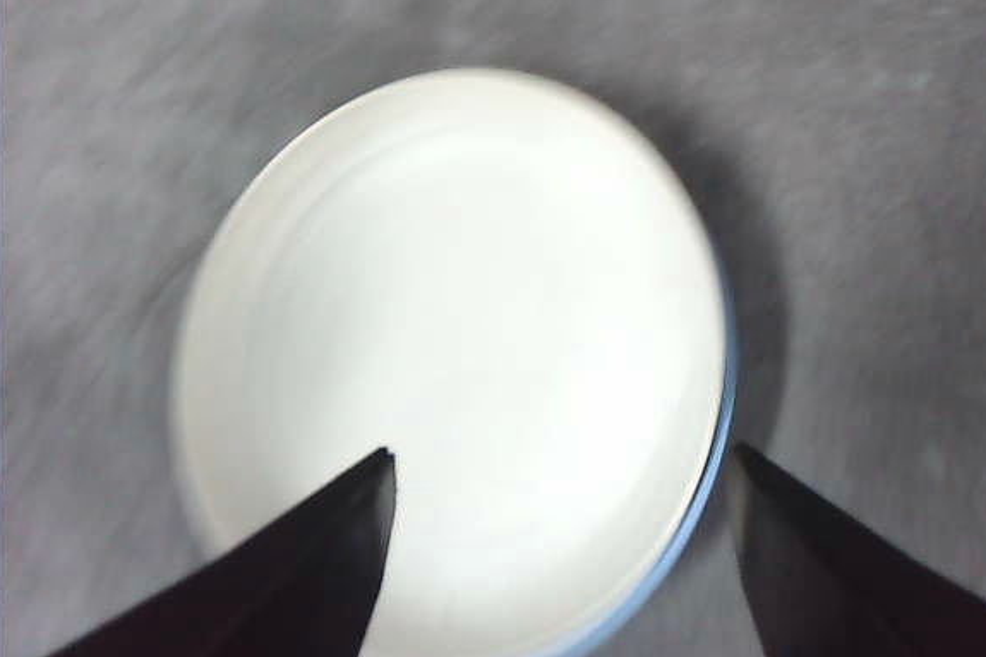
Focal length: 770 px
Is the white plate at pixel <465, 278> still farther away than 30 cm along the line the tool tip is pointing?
No

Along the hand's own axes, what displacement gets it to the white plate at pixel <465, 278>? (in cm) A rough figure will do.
Move 3 cm to the left, 3 cm down and 16 cm forward.

